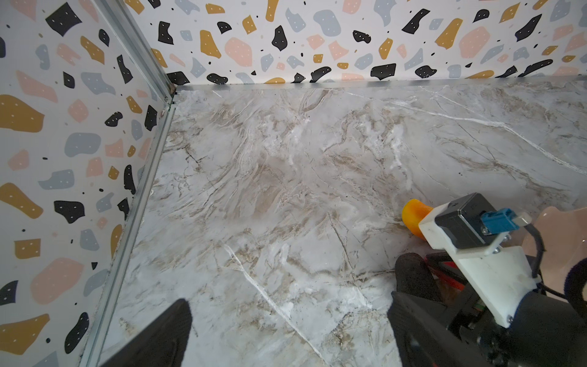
(1) The spot at pixel (186, 47) closer than 23 centimeters to the lens? True or false?
Solution: False
(2) Now determine: the spot at pixel (247, 251) or the spot at pixel (514, 56), which is farther from the camera?
Solution: The spot at pixel (514, 56)
(3) Between the spot at pixel (157, 342) and the spot at pixel (186, 47), how far is it?
Solution: About 53.3 centimeters
(4) How far away from the viewer does the spot at pixel (99, 320) sit?
Solution: About 33.4 centimeters
